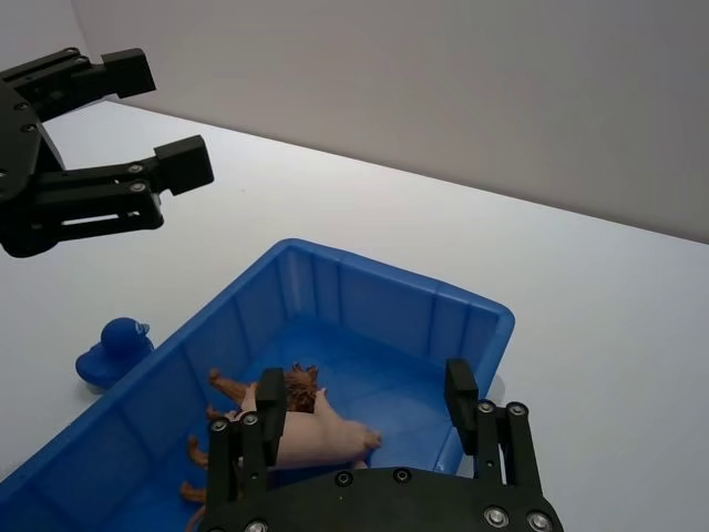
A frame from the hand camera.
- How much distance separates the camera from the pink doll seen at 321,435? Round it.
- roughly 24 cm
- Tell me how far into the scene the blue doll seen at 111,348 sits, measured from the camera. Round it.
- roughly 31 cm
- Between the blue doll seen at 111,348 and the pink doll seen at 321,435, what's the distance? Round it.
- roughly 17 cm
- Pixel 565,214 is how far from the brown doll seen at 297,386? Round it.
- roughly 35 cm
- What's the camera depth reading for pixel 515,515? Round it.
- roughly 10 cm
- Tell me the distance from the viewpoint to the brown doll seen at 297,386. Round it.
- roughly 27 cm
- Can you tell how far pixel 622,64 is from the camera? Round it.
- roughly 39 cm
